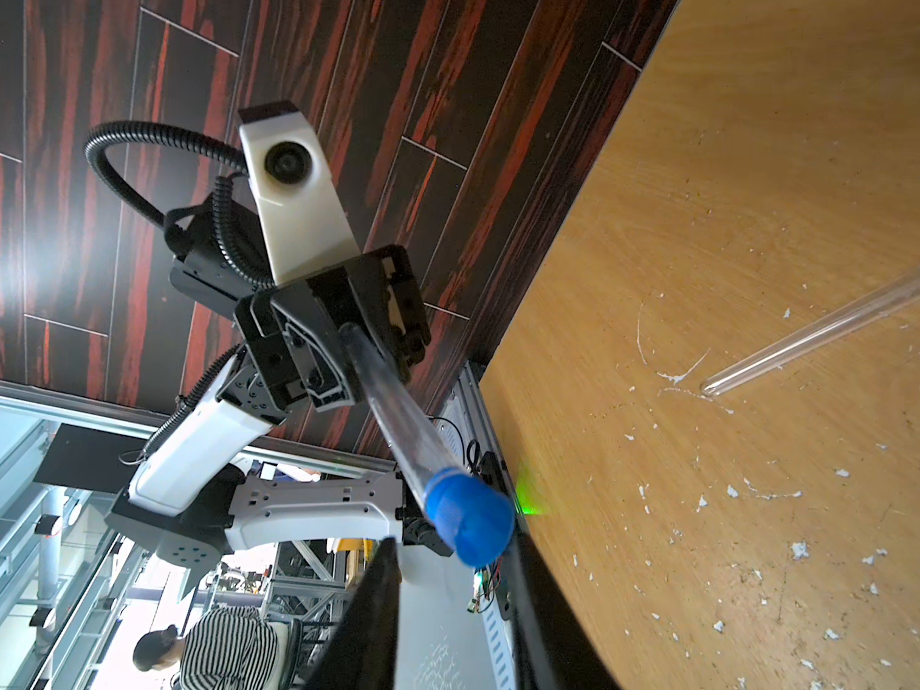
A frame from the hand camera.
Seen from the wrist camera, if the arm fetches the bare tube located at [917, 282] and brings it back to the gripper's starting point, is the trip back a move to the left?
[A] yes
[B] no

[A]

Suppose this photo were printed on window glass so it reads correctly from indoors. Seen from outdoors, is the bare tube to the left or right of the blue stopper?
[A] left
[B] right

[A]

If this image were a map with north pointing down, which of the bare tube or the blue stopper would lie further north?
[A] the blue stopper
[B] the bare tube

[A]

Once the picture is rotated 180 degrees, which would have the larger top-origin y pixel value, the blue stopper or the bare tube?
[A] the blue stopper
[B] the bare tube

[B]

Suppose one were moved onto the camera's line of sight to the other, both keeping their distances. Which of the bare tube or the blue stopper would be blocked?
[A] the bare tube
[B] the blue stopper

[A]

